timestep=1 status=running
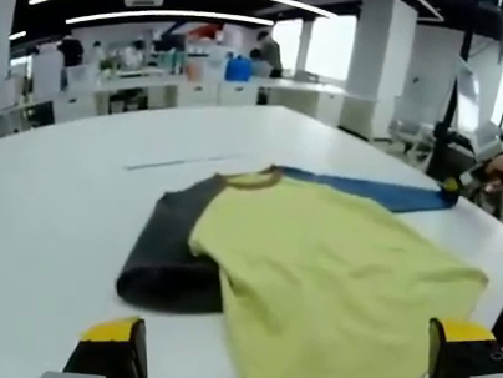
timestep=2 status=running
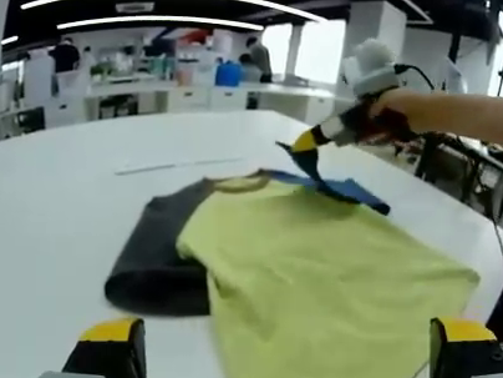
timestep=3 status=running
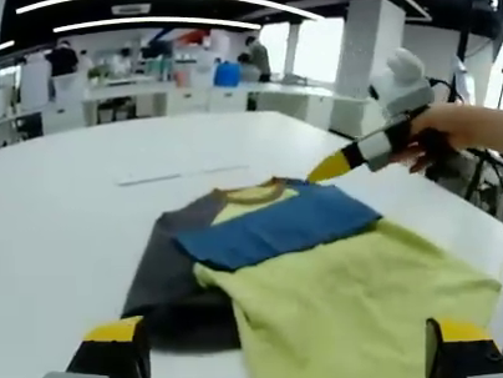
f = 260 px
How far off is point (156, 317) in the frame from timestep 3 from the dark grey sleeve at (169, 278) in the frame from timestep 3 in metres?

0.052 m.

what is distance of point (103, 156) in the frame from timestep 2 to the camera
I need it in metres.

0.588 m.

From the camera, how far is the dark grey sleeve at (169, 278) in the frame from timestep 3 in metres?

0.256 m.

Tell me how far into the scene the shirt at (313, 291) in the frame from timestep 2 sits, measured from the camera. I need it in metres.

0.264 m.

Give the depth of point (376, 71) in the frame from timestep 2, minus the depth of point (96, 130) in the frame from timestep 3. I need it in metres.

-0.544 m.

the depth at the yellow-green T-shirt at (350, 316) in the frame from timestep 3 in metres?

0.233 m.

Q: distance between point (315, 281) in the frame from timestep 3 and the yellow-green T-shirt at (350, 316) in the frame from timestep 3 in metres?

0.059 m.

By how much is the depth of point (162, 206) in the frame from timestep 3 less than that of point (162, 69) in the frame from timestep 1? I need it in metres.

4.640 m.

